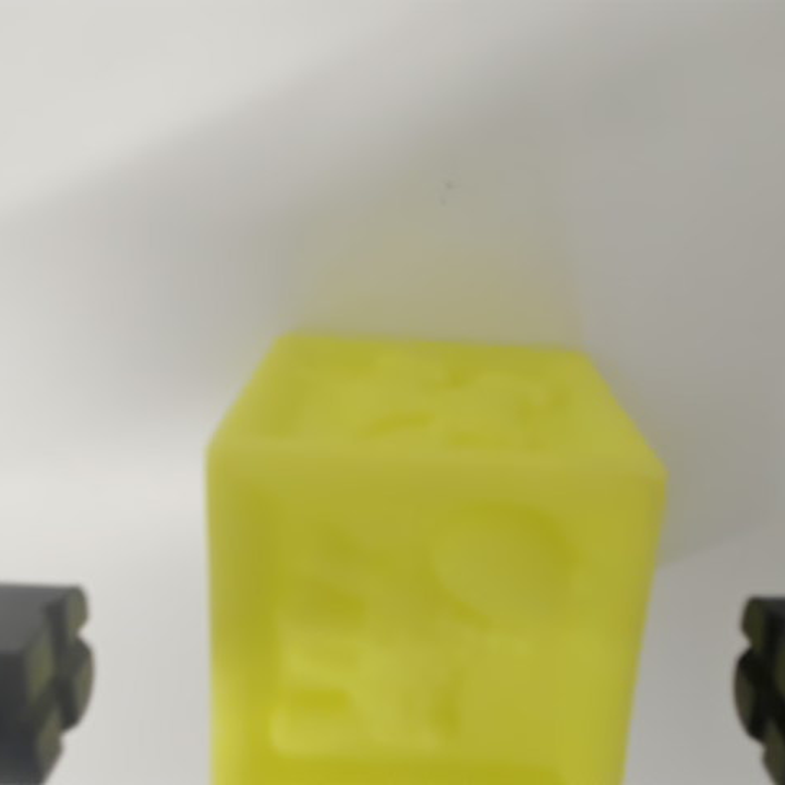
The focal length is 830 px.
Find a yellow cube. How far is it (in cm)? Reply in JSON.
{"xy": [435, 511], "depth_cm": 9.4}
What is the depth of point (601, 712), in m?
0.100
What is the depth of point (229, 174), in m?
0.133
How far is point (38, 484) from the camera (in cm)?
15.0
